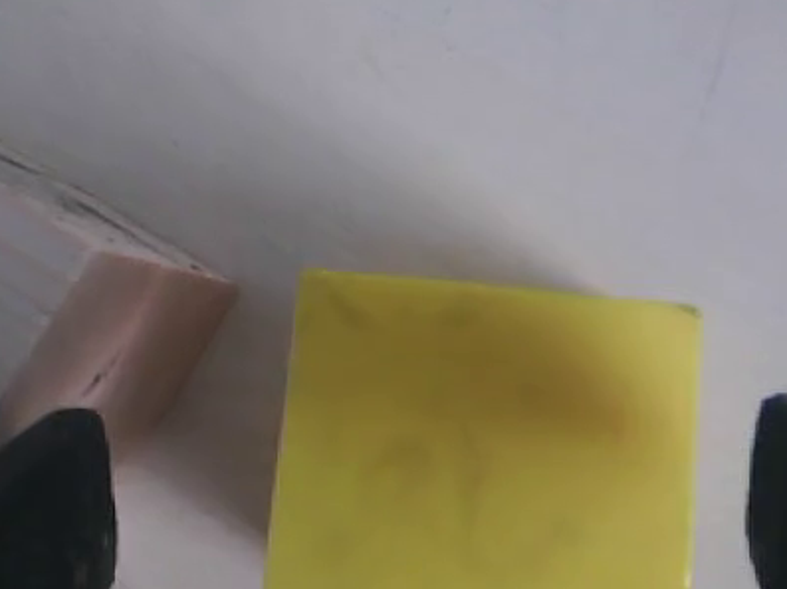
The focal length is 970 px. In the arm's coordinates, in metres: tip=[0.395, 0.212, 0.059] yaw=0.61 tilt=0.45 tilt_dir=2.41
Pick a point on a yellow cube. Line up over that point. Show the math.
Yellow cube: at (482, 532)
Spot straight below the gripper: (440, 449)
Error right in the image ≈ 0.006 m
Error up in the image ≈ -0.010 m
Image right, in the arm's axes = (cos(yaw), sin(yaw)) = (cos(0.61), sin(0.61)) = (0.820, 0.573)
Image up, in the arm's axes = (-sin(yaw), cos(yaw)) = (-0.573, 0.820)
Move = error right × image right + error up × image up = 0.006 × (0.820, 0.573) + (-0.010) × (-0.573, 0.820) = (0.011, -0.005) m
Goal = tip + move = (0.395, 0.212) + (0.011, -0.005) = (0.406, 0.207) m
Distance to move = √(0.011² + (-0.005)²) = 0.012 m
Lined up to begin with (within 0.02 m)? 0.012 < 0.02, so yes
